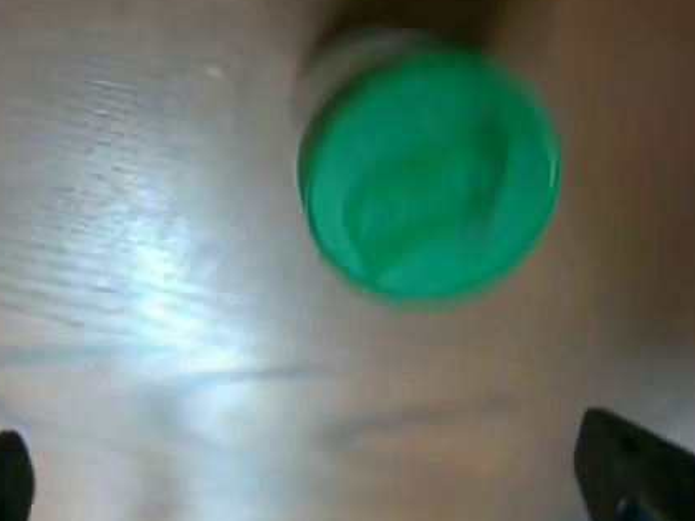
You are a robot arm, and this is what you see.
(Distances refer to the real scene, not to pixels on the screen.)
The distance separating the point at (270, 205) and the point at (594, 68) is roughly 137 mm.
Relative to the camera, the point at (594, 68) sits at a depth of 217 mm.
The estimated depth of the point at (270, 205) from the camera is 223 mm.
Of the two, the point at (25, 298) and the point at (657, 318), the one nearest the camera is the point at (25, 298).
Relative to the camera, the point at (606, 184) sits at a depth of 240 mm.
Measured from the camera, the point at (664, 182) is 243 mm away.
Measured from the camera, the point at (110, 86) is 192 mm away.
